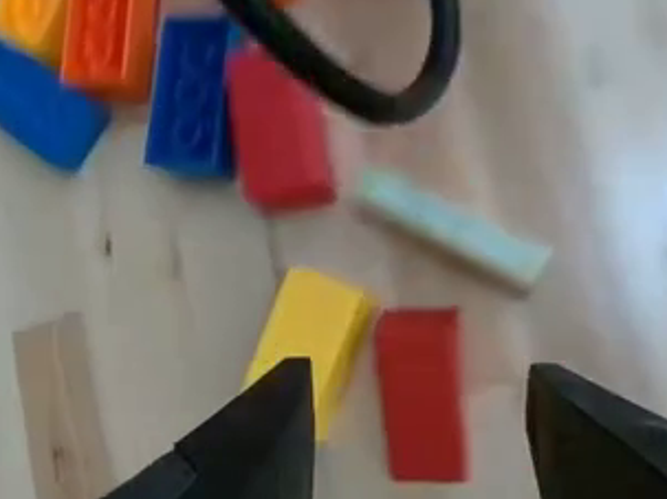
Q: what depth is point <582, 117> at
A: 0.267 m.
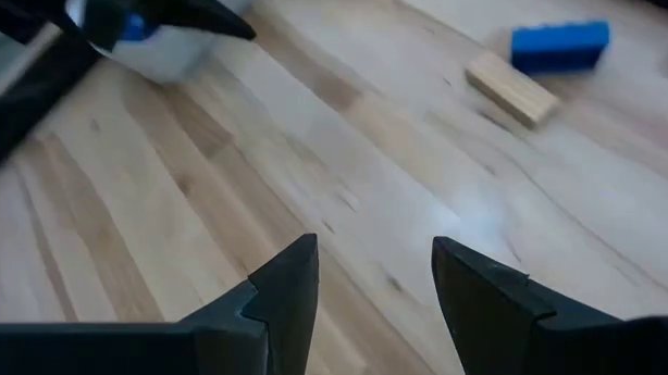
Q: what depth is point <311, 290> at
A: 0.092 m.
